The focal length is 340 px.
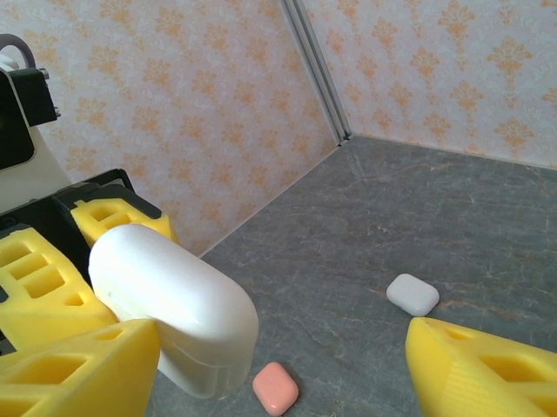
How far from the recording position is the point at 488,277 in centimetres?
41.0

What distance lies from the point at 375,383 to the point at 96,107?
642mm

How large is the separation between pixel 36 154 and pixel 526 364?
7.64 inches

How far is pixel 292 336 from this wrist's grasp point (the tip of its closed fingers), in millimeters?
404

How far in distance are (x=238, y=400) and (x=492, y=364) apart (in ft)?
1.418

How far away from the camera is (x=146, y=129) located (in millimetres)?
685

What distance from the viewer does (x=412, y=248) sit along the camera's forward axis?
0.495m

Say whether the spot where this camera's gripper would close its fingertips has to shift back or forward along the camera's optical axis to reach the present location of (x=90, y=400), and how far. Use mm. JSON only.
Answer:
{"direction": "back", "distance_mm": 32}

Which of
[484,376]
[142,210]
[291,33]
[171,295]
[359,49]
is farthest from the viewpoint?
[291,33]

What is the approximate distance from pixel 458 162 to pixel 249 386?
0.499 metres

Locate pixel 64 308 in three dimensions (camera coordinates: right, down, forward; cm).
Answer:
(-6.6, 3.1, 10.2)

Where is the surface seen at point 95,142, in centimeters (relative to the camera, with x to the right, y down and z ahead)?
(-35.6, -12.0, 64.5)

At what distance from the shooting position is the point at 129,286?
0.094m

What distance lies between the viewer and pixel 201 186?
77.6cm

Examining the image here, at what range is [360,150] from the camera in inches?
30.74

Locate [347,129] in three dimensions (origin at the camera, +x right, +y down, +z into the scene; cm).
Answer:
(17.3, -20.3, 89.8)

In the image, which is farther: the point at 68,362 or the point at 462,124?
the point at 462,124

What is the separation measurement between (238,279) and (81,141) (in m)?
0.391

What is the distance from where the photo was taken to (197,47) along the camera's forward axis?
687 mm

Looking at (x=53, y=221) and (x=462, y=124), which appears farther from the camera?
(x=462, y=124)

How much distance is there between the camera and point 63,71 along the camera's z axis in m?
0.589

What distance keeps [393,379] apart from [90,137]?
25.16 inches

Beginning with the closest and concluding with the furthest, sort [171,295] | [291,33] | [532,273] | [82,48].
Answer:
[171,295] → [532,273] → [82,48] → [291,33]

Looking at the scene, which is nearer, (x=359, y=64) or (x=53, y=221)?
(x=53, y=221)

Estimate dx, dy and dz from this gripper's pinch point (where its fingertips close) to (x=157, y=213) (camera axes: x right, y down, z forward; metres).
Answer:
(-0.053, -0.032, 0.051)

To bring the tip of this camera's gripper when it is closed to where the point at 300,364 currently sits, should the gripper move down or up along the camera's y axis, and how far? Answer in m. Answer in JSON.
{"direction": "down", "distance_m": 0.168}

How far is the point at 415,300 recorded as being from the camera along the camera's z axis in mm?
409
